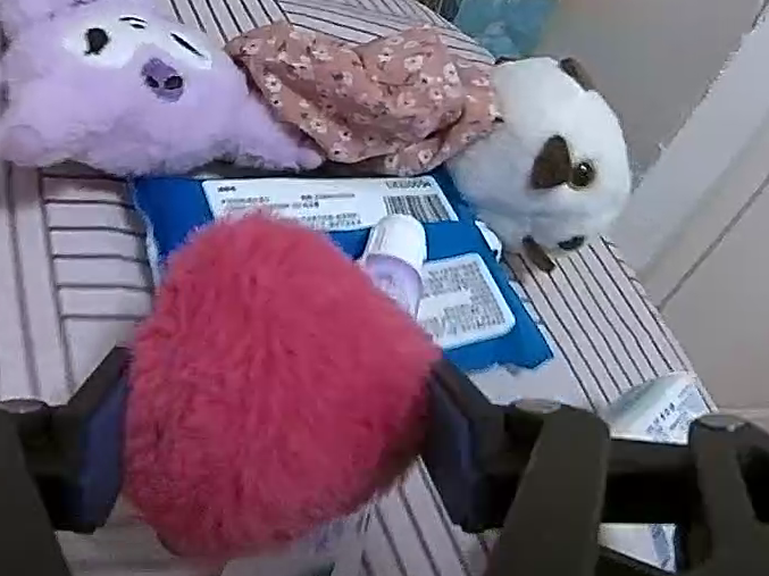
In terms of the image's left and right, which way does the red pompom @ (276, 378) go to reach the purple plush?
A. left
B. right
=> A. left
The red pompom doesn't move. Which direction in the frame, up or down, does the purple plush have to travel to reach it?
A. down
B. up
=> A. down
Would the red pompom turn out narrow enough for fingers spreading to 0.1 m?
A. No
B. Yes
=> B. Yes
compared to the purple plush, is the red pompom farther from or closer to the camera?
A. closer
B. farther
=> A. closer
